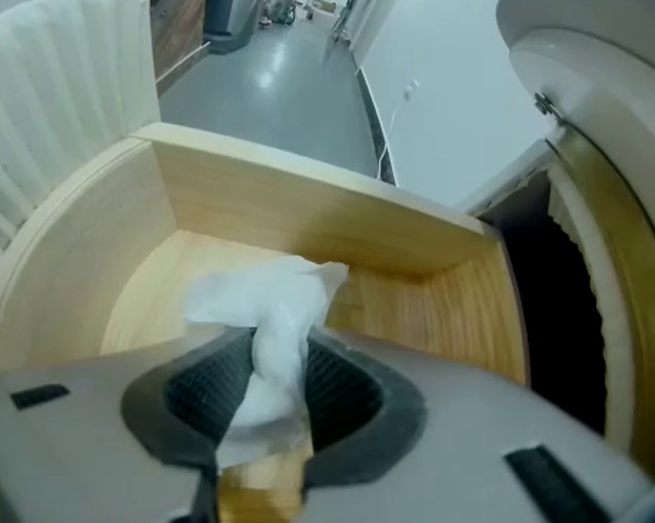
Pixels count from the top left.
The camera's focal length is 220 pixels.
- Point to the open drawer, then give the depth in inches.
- (291, 207), 5 inches
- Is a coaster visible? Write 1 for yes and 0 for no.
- 0
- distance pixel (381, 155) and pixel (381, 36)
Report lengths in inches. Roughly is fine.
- 55 inches.
